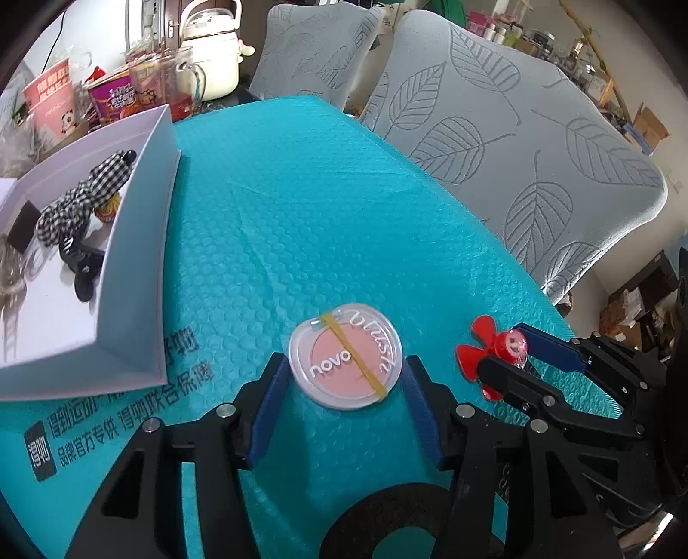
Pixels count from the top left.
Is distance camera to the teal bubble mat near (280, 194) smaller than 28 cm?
yes
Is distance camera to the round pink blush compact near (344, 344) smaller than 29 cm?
yes
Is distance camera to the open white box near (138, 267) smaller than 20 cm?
yes
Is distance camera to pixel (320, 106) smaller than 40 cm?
yes
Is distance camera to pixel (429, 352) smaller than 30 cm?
yes
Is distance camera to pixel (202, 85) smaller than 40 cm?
yes
